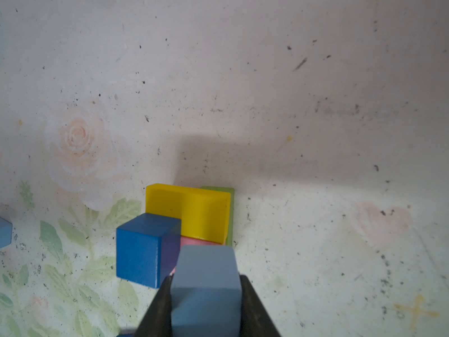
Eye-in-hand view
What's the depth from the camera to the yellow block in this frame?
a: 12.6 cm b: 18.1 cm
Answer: a: 12.6 cm
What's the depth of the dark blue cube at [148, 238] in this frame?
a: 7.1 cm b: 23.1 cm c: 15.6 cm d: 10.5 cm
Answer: d: 10.5 cm
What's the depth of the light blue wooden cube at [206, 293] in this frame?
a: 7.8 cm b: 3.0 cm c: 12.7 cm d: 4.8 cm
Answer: a: 7.8 cm
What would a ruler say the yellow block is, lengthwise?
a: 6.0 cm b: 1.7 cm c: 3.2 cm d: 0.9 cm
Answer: a: 6.0 cm
